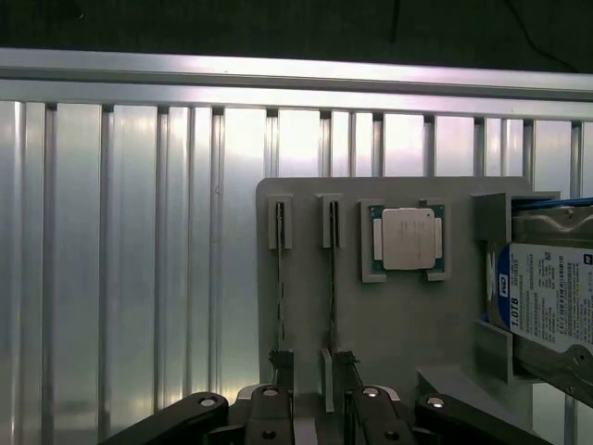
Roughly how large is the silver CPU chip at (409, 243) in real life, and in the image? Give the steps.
Actual size: about 4.2 cm
Opposite edges: (409, 209), (409, 269)
Size in pixels = 269 - 209 = 60 px
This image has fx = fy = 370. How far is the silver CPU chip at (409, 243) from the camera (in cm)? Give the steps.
Distance from the camera = focal length * actual size / size in pixels = 370 * 4.2 / 60 = 25.9 cm
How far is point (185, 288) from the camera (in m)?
0.267
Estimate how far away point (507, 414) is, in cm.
20.0
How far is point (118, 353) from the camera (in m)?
0.264
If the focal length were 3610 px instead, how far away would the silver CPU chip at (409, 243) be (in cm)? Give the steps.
Distance from the camera = focal length * actual size / size in pixels = 3610 * 4.2 / 60 = 252.7 cm
